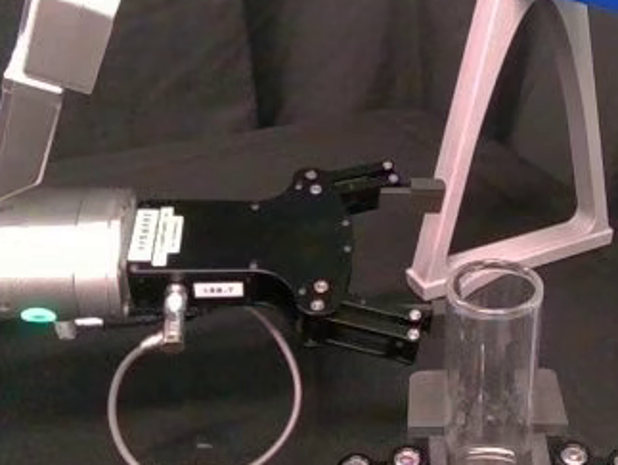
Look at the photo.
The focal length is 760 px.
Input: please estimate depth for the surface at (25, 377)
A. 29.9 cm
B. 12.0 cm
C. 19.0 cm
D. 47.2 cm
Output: D
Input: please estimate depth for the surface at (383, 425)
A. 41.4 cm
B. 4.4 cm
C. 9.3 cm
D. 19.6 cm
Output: A
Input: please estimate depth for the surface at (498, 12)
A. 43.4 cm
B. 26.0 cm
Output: A
